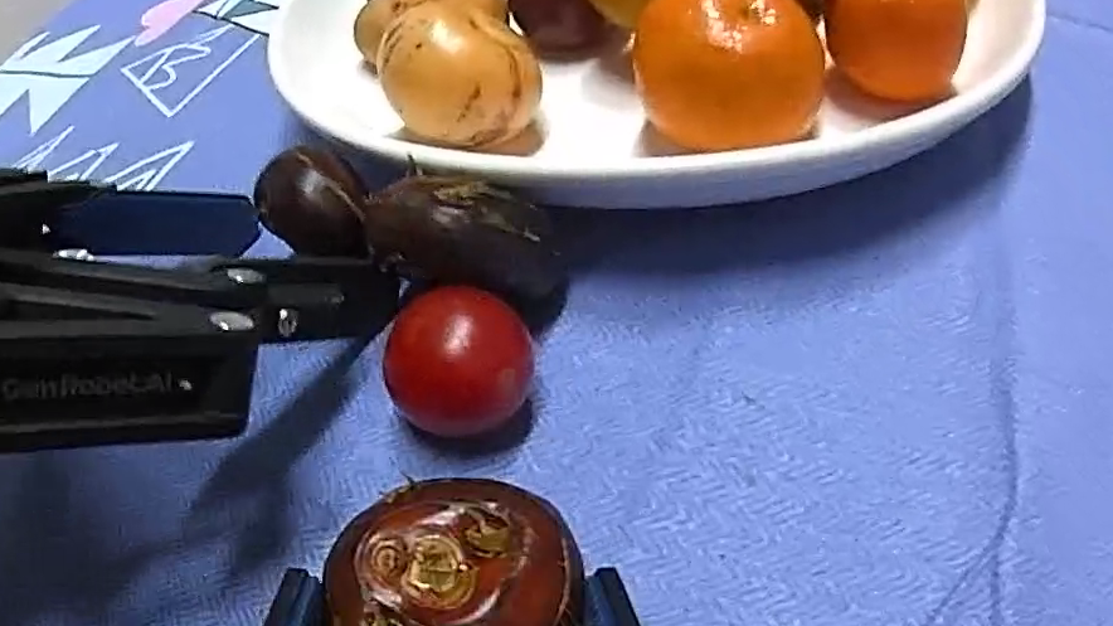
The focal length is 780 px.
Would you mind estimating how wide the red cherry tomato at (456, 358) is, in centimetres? I'd estimate 2.9 centimetres.
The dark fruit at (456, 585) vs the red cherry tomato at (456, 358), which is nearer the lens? Pretty sure it's the dark fruit.
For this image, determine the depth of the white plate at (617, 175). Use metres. 0.148 metres or so.
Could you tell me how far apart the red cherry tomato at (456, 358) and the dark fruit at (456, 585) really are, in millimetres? I'd say 48 millimetres.
